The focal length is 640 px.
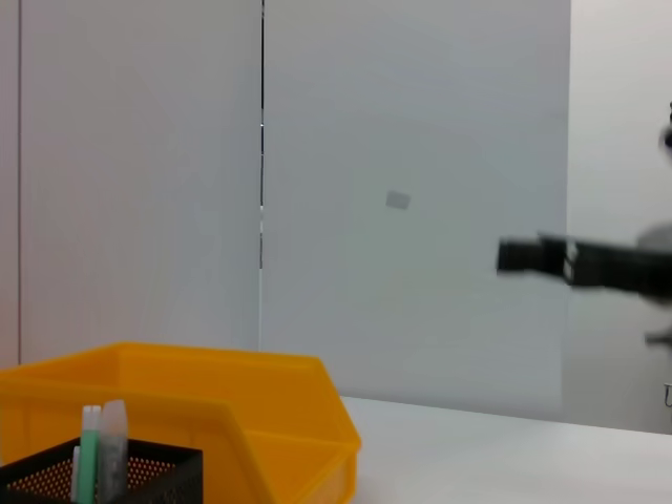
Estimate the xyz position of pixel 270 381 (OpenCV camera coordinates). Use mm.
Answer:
(-44, 96, 483)

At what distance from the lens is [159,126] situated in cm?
68.1

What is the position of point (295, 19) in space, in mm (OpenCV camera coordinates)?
(-44, -315, 861)

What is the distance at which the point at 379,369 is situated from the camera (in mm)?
826

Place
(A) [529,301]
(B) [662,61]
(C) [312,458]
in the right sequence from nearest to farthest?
(C) [312,458]
(A) [529,301]
(B) [662,61]

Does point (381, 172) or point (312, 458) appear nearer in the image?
point (312, 458)

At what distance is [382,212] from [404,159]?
0.073 meters

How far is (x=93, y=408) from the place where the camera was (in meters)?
0.312

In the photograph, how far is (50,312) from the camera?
1.821 feet

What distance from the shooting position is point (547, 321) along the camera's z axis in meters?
0.764

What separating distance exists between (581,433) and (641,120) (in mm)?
1818

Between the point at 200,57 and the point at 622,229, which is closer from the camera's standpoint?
the point at 200,57

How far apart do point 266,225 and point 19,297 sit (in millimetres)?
394

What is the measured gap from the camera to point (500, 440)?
0.668 metres

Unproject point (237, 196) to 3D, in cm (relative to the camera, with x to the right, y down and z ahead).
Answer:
(-11.7, -7.5, 82.4)

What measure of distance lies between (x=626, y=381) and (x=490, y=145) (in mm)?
1767

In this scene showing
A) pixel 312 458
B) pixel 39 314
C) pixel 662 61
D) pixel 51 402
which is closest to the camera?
pixel 51 402

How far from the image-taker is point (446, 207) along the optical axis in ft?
2.620

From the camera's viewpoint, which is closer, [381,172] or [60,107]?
[60,107]

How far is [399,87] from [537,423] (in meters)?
0.438

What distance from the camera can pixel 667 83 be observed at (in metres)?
2.171

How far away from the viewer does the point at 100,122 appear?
60.4cm

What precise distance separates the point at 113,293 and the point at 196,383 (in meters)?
0.172
